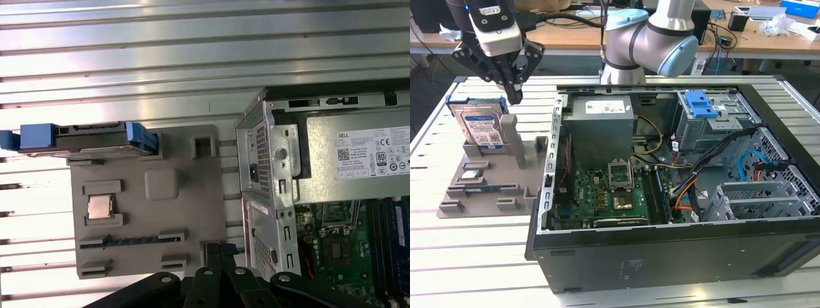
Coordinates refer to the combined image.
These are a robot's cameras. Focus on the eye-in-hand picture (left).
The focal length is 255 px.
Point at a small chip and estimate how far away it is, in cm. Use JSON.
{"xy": [99, 207], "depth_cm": 35.4}
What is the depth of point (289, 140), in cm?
20.9
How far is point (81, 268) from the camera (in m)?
0.337
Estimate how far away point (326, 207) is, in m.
0.361
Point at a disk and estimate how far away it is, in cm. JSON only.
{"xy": [90, 138], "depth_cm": 22.1}
